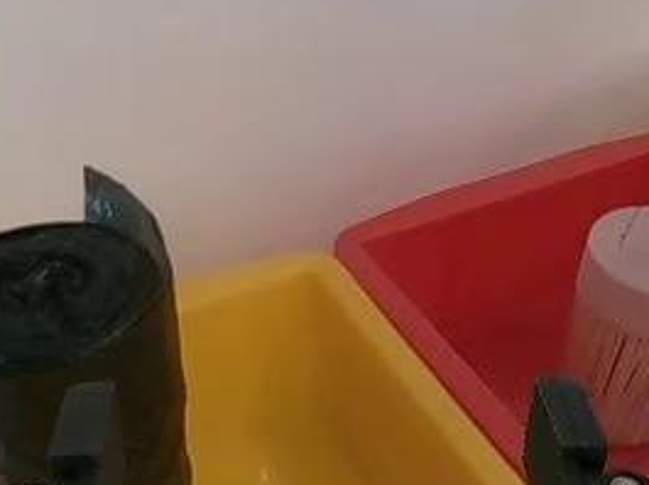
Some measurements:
Give the depth of the surface at (204, 336) relative to the camera. [cm]
Around 35.0 centimetres
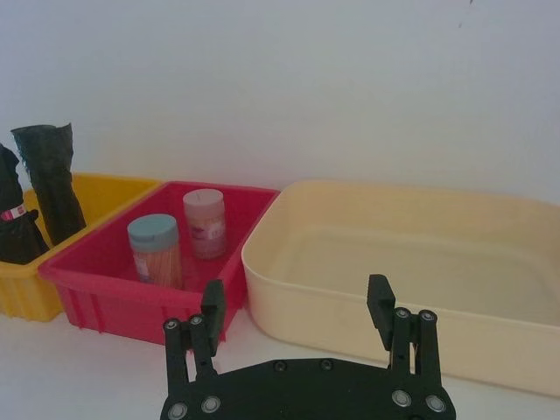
Give the depth of the surface at (294, 345) relative to the camera. [cm]
Around 31.6 centimetres
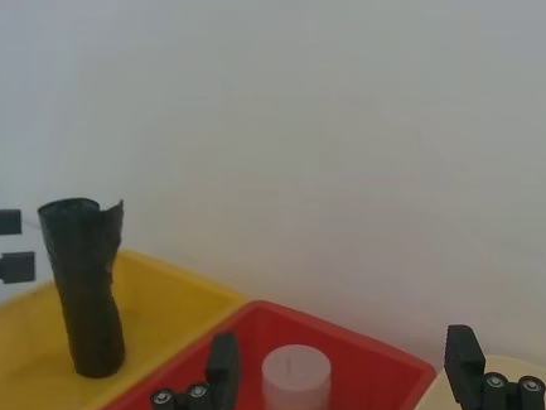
Give the depth of the surface at (250, 348) relative to the camera. [cm]
Around 45.6 centimetres
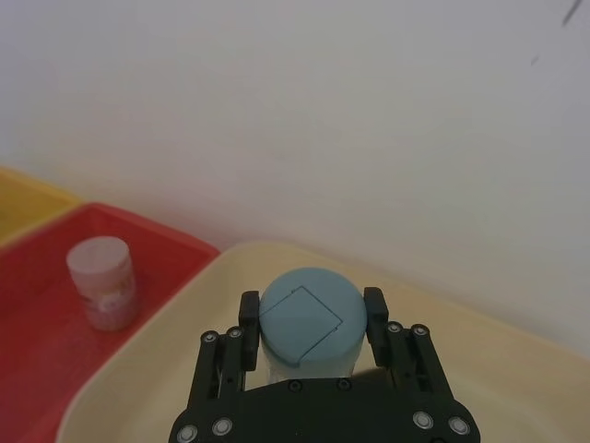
Give the depth of the surface at (64, 337) relative to the camera. [cm]
Around 36.0 centimetres
